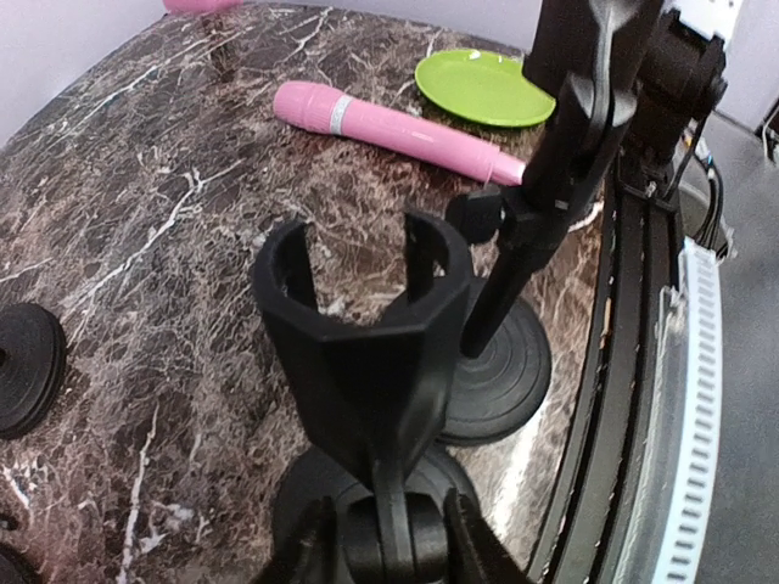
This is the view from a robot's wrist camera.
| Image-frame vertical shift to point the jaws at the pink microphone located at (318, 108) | up |
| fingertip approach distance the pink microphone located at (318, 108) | 30 cm |
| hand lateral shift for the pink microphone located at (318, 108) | left: 6 cm |
